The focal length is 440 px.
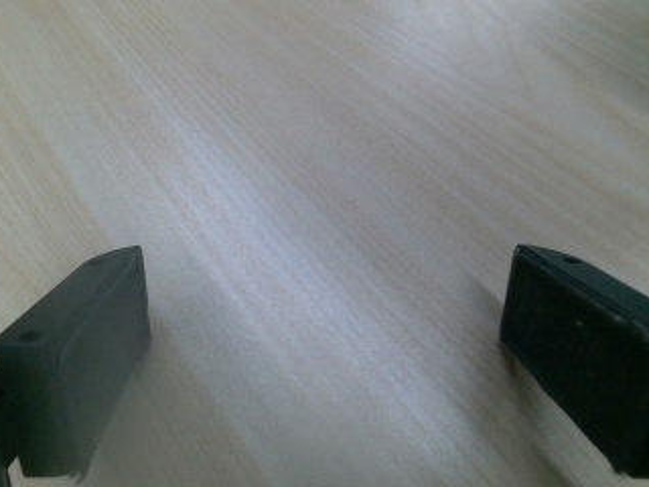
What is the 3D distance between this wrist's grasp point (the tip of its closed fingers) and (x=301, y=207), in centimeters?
1.8

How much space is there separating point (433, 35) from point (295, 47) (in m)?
0.048

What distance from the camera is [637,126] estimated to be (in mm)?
139

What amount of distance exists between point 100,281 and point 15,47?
0.124 meters

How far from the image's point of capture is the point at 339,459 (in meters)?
0.090

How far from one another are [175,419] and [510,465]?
6.9cm

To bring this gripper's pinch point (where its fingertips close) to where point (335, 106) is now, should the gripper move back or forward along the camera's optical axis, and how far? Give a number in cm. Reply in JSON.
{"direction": "forward", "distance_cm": 2.4}

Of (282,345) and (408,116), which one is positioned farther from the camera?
(408,116)

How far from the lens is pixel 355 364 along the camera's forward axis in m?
0.099

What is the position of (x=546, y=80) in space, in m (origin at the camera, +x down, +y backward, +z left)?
(-0.052, -0.147, -0.070)

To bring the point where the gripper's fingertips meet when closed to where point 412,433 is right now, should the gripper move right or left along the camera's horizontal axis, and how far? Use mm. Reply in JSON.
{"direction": "right", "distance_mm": 20}

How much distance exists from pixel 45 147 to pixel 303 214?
80 millimetres

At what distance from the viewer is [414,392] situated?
0.320ft

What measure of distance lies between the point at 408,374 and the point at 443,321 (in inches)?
0.60

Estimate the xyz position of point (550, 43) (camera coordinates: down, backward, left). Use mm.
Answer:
(-68, -156, -76)

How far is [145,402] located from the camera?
92mm

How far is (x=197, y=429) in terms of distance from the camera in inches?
3.56

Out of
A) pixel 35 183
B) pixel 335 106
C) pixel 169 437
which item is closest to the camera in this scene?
pixel 169 437

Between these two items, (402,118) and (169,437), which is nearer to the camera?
(169,437)

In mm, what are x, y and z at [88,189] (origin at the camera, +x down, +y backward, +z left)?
(-15, -117, 66)

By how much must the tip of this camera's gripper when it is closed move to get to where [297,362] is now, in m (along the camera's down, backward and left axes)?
(0.020, 0.014, 0.005)

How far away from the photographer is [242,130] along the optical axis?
130 millimetres

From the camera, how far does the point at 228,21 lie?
15.5 centimetres

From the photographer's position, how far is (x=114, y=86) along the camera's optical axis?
13.6cm

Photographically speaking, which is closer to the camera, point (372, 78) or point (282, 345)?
point (282, 345)

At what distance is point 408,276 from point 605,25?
125 millimetres

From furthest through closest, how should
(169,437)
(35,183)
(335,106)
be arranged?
(335,106) > (35,183) > (169,437)
